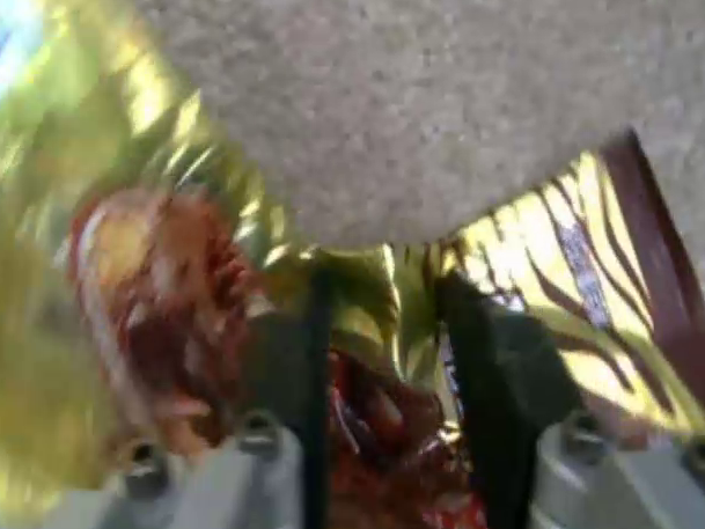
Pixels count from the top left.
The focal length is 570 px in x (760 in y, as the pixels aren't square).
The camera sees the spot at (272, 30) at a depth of 5 inches.
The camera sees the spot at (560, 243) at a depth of 5 inches.
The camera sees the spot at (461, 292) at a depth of 5 inches.
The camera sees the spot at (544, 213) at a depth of 5 inches.
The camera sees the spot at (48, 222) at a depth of 4 inches.
